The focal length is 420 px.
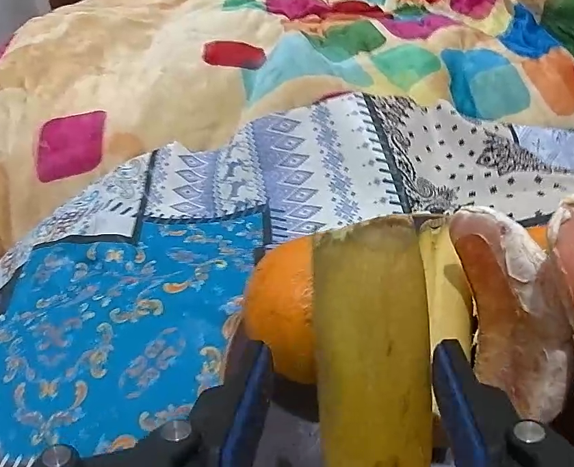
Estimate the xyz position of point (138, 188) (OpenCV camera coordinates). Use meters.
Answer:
(-0.140, -0.042, 0.376)

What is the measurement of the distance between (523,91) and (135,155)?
0.461 metres

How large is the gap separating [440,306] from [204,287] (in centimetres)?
12.9

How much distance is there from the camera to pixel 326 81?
1.289 ft

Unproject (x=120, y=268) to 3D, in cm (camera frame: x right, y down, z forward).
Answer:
(-13.3, 2.6, 31.6)

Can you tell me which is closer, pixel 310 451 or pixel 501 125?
pixel 310 451

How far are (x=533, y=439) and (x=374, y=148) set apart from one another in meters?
0.310

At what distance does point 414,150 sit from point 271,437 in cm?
28.1

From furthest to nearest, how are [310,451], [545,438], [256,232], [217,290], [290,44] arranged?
[290,44], [256,232], [217,290], [310,451], [545,438]

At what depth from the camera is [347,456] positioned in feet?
0.370

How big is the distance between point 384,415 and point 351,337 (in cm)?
2.5

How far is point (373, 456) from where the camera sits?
4.27 inches

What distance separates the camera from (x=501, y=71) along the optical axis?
467 millimetres

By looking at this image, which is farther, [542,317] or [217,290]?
[217,290]

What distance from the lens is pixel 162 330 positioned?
21.5 centimetres

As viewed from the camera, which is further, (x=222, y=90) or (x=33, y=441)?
(x=222, y=90)

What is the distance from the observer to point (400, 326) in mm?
114

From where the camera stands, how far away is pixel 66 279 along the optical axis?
1.007 ft

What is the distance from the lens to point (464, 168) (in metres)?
0.349

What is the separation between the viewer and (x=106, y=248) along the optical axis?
32.6cm

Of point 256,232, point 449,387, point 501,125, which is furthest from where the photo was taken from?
point 501,125

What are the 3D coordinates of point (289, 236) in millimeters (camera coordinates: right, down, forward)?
(2, 2, 337)

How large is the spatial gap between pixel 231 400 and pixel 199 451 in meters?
0.017
